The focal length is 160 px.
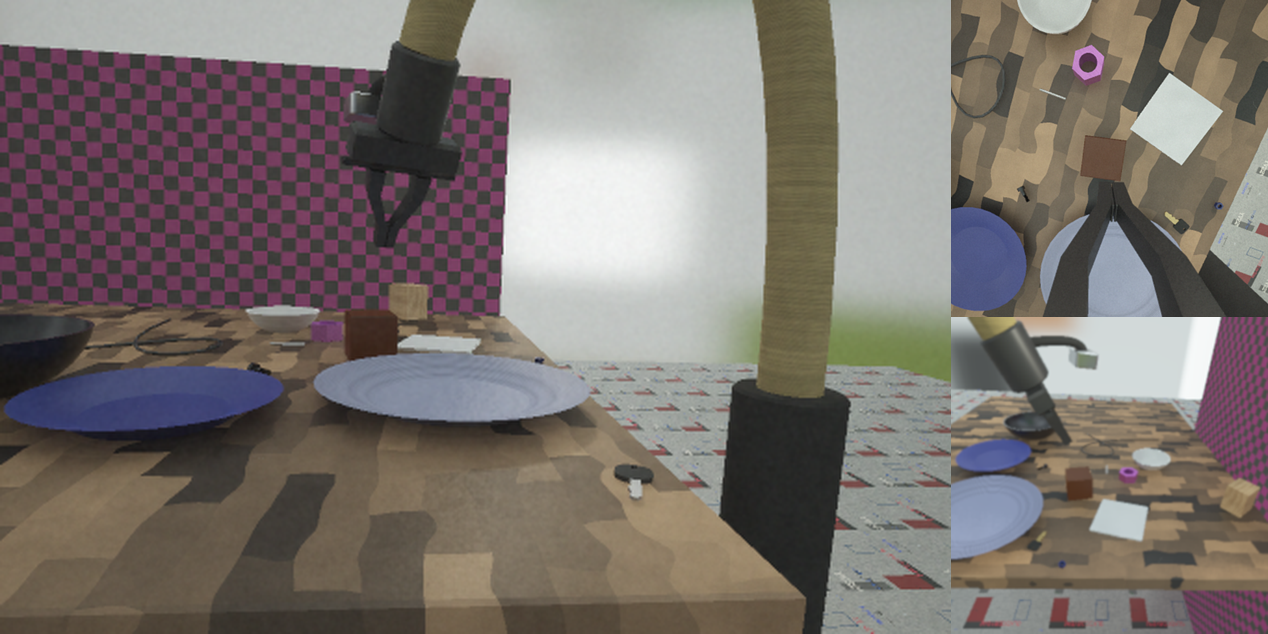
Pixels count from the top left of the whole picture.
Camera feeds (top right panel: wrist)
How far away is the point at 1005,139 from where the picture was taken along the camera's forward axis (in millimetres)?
241

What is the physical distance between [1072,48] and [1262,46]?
0.259 m

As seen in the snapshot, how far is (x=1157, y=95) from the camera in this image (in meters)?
0.246

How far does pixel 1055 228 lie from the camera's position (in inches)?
9.89

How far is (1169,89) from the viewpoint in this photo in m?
0.247

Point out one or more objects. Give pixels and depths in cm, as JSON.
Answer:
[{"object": "tile", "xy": [1175, 119], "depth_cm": 24.9}, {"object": "nut", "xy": [1084, 58], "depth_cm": 23.1}, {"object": "block", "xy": [1102, 158], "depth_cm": 20.0}, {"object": "key", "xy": [1178, 224], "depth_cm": 25.7}, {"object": "plate", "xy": [1111, 283], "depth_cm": 25.6}, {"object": "bolt", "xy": [1023, 192], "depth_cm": 23.8}]

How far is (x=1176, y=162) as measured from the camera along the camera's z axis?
10.06 inches

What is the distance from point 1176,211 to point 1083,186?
14.8cm

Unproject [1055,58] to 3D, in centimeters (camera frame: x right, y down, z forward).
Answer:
(-8.0, -14.3, 24.0)

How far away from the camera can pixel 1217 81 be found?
253mm

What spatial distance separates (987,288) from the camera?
9.54 inches

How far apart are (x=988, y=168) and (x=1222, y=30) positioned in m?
0.389

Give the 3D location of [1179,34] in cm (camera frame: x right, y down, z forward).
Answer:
(9.4, -16.8, 24.7)

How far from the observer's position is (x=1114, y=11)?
0.241m

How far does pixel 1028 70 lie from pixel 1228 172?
32.9 centimetres
